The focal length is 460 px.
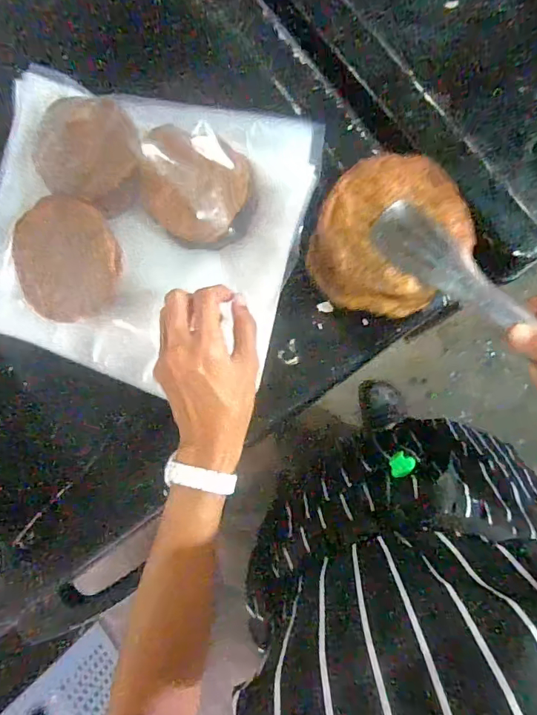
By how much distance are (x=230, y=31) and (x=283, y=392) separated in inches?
13.91

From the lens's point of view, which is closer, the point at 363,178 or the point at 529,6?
the point at 363,178

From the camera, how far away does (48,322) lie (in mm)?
460

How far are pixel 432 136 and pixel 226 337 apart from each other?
27.2cm

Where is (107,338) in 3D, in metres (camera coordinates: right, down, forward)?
(-0.159, -0.018, 0.457)

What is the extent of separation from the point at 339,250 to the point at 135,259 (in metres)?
0.212

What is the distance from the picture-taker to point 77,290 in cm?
44.7

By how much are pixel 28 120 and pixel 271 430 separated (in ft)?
1.249

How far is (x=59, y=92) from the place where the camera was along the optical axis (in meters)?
0.452

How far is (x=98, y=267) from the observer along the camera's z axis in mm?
445

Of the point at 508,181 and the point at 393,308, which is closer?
the point at 393,308

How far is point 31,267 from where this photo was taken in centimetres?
44.6

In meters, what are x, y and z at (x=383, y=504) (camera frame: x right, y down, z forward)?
(0.103, 0.132, 0.411)

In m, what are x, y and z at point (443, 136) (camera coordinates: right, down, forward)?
(0.163, -0.205, 0.429)

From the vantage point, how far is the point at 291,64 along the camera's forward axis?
1.445 feet

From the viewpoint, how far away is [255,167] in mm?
425

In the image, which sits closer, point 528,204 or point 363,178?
point 363,178

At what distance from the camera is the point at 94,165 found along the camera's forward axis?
1.421 feet

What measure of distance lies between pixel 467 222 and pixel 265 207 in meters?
0.180

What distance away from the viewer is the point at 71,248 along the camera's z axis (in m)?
0.441

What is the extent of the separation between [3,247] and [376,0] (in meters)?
0.436
